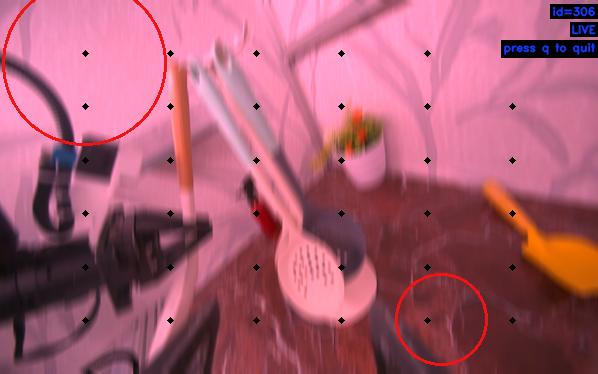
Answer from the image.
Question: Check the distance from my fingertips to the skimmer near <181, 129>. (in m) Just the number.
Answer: 0.203

